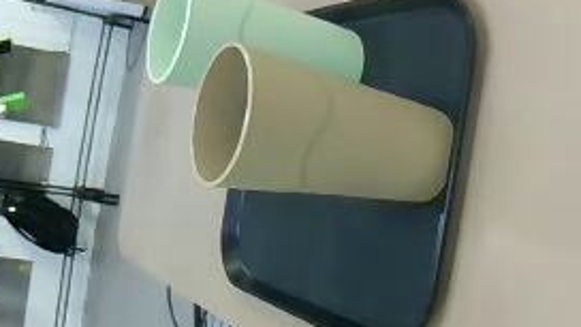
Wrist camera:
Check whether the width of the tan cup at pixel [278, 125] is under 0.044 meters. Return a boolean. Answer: false
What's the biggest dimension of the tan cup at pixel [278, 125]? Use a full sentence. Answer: Taking its longest dimension, the tan cup at pixel [278, 125] measures about 0.17 meters.
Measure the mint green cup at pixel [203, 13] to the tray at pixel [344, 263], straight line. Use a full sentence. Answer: Going straight from the mint green cup at pixel [203, 13] to the tray at pixel [344, 263] covers 0.22 meters.
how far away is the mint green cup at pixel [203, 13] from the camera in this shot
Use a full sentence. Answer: Measured from the camera, the mint green cup at pixel [203, 13] is 0.53 meters away.
